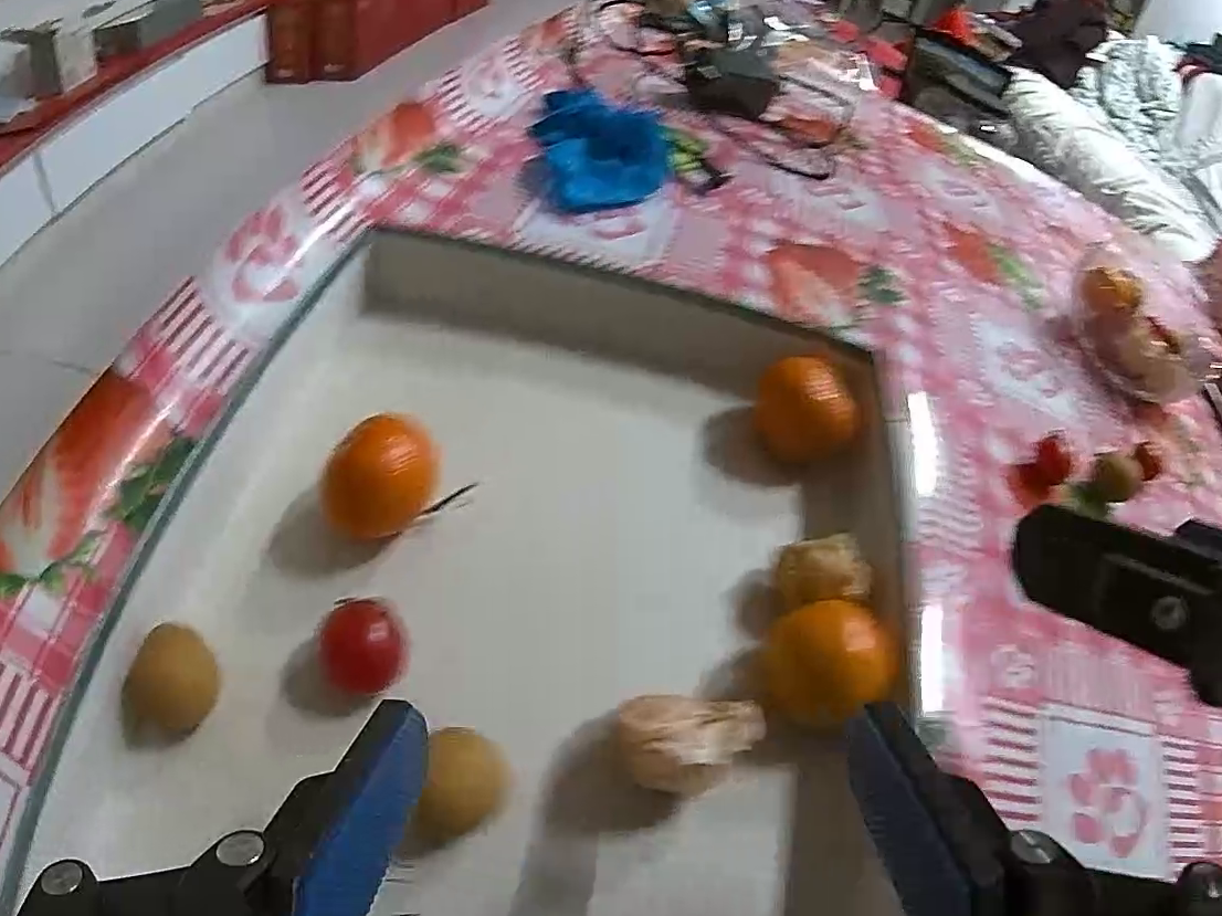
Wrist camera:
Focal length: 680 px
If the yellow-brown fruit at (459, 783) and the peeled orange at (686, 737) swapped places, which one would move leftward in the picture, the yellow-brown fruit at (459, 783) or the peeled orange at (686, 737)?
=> the peeled orange
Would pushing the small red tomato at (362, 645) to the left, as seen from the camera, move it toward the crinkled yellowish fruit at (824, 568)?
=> no
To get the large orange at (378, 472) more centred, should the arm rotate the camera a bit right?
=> no
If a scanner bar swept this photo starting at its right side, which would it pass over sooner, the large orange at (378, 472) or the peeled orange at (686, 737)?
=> the peeled orange
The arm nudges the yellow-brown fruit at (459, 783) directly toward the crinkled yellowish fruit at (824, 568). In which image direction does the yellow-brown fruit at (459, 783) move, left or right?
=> right
